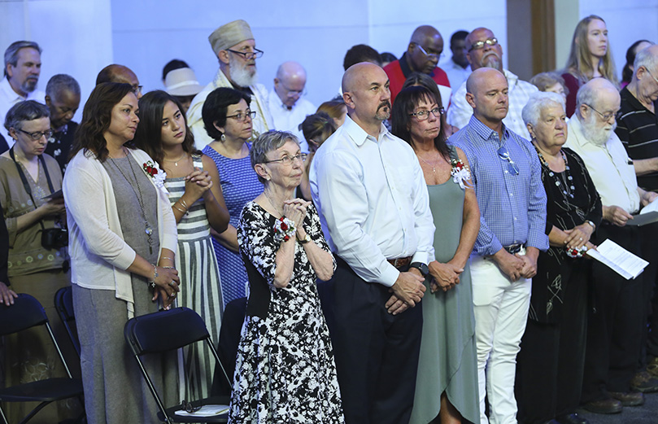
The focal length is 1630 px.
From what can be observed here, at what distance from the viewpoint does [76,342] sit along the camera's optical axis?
30.2 feet

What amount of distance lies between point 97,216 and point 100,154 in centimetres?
40

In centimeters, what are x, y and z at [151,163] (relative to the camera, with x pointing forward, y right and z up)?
(847, -92, 25)

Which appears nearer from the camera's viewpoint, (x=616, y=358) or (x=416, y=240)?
(x=416, y=240)

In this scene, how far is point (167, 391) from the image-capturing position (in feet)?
27.4

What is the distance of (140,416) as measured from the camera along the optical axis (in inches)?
316

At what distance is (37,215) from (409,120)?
2.19 m

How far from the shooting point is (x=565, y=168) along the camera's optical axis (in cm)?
984

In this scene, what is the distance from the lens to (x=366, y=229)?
7.96m

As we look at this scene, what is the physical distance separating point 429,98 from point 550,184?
1.31 metres

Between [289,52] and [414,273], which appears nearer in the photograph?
[414,273]

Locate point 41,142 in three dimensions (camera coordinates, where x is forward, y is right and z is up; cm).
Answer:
(946, -166, 41)

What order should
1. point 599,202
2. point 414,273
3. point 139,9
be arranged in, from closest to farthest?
point 414,273, point 599,202, point 139,9

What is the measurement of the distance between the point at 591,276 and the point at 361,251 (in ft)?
9.91

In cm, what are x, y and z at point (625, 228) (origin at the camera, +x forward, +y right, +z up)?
(1071, 194, -11)

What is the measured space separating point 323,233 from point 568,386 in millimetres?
2772

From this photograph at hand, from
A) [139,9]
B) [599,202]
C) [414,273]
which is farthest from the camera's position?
[139,9]

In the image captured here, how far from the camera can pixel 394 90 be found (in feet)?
41.3

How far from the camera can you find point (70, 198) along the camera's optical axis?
7793 millimetres

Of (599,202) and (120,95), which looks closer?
(120,95)

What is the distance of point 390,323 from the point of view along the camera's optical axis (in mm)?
7914

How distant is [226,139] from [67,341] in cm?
153

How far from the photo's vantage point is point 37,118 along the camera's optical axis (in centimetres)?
937
